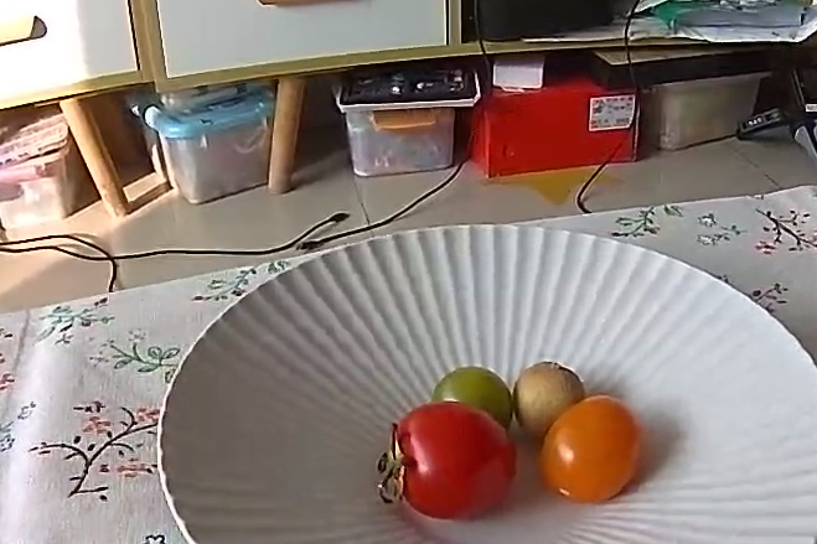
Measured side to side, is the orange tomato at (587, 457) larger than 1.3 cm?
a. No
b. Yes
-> b.
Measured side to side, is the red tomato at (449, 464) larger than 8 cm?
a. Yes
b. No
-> b.
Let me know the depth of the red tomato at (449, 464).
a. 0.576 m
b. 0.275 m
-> b.
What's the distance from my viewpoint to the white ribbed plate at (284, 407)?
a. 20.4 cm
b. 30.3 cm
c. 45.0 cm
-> b.
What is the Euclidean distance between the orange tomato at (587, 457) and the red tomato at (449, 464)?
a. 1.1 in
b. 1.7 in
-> b.
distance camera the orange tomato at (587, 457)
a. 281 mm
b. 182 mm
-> a.
